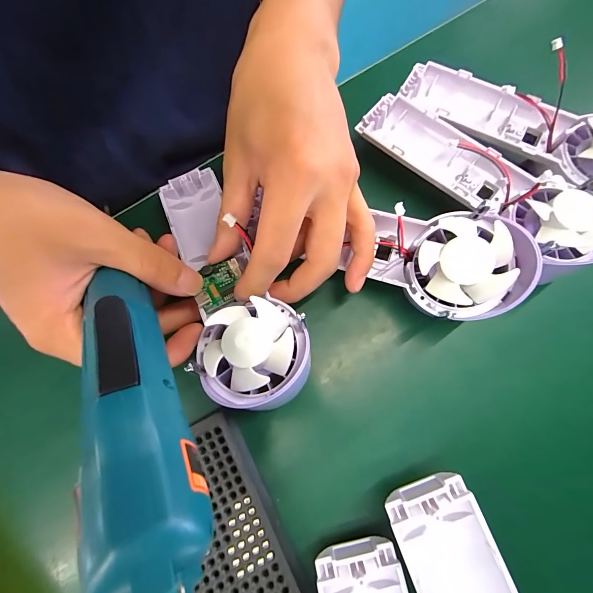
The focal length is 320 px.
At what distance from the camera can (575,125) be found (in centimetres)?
21.7

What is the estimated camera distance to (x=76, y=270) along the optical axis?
15.7 cm

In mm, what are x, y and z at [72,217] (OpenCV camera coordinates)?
(-109, -38, 154)

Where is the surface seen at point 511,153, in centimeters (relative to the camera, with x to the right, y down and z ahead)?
(14.6, -9.7, 21.4)

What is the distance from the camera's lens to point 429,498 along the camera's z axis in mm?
156

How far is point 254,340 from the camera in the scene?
162mm

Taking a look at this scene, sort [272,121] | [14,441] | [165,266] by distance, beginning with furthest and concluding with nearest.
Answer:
1. [14,441]
2. [165,266]
3. [272,121]

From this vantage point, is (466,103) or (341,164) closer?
(341,164)

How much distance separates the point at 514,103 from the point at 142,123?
0.285 m

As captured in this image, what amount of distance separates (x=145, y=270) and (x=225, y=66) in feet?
0.636

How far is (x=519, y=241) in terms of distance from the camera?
0.548 ft

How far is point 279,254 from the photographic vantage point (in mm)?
153

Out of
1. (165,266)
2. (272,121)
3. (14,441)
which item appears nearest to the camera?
(272,121)

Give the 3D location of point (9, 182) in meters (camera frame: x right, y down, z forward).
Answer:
(-0.136, -0.054, 0.150)

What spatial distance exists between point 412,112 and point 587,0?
0.493 m

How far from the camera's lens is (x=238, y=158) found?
0.172m

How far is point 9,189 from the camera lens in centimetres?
14.9

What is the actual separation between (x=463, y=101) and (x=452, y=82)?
0.63 inches

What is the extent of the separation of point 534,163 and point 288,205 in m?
0.184

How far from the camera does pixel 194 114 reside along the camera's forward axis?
0.272 meters

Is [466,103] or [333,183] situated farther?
[466,103]
